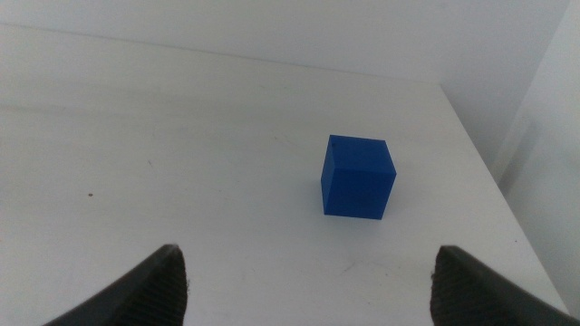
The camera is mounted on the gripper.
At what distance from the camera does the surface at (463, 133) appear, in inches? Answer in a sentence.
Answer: Along the camera's viewing axis, the surface at (463, 133) is 20.5 in out.
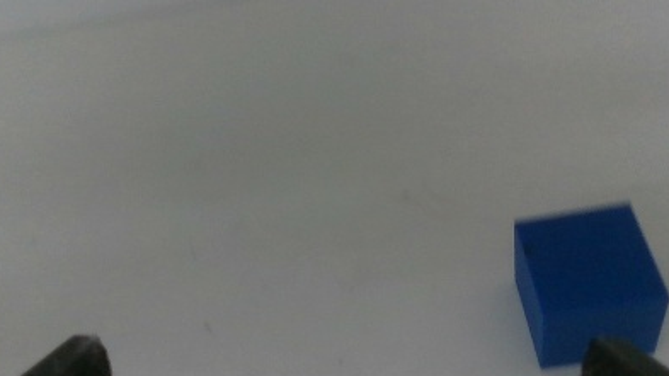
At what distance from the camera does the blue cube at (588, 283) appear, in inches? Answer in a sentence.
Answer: Along the camera's viewing axis, the blue cube at (588, 283) is 12.7 in out.
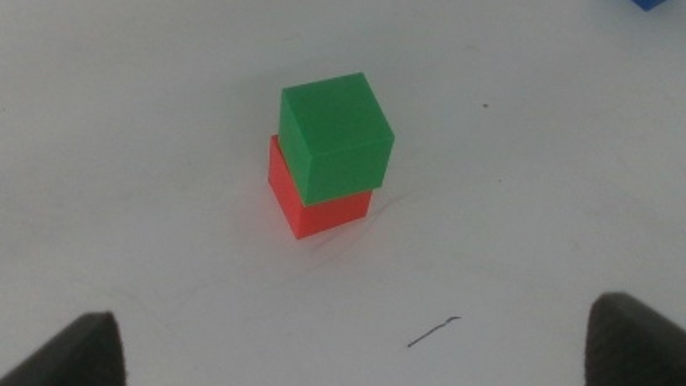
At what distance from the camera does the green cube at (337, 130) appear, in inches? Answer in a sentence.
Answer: Along the camera's viewing axis, the green cube at (337, 130) is 16.7 in out.
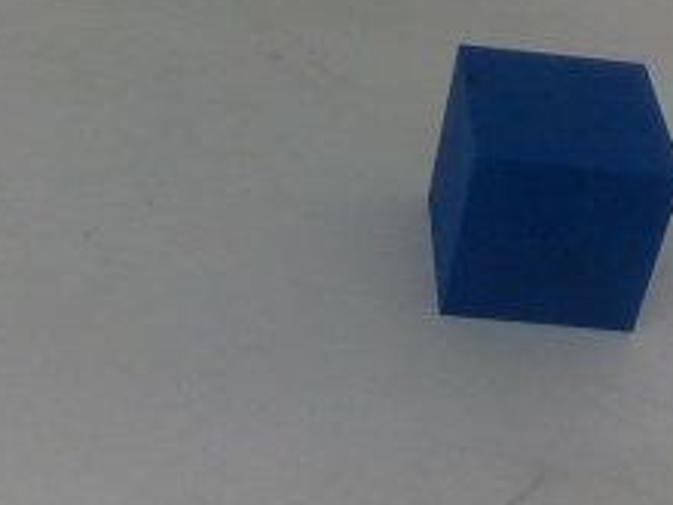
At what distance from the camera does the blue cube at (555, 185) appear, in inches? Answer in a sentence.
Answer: Along the camera's viewing axis, the blue cube at (555, 185) is 13.1 in out.
